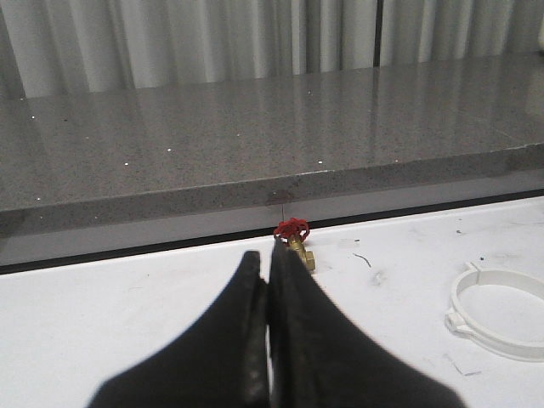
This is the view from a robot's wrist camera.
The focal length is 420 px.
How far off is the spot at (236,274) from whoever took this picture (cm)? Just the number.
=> 10.8
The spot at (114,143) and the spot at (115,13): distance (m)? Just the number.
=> 0.504
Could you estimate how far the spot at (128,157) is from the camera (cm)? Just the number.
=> 68.7
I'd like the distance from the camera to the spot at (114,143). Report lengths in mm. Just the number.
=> 755
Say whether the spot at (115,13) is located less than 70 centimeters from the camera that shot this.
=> No.
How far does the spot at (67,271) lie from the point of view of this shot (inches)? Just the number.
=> 22.7
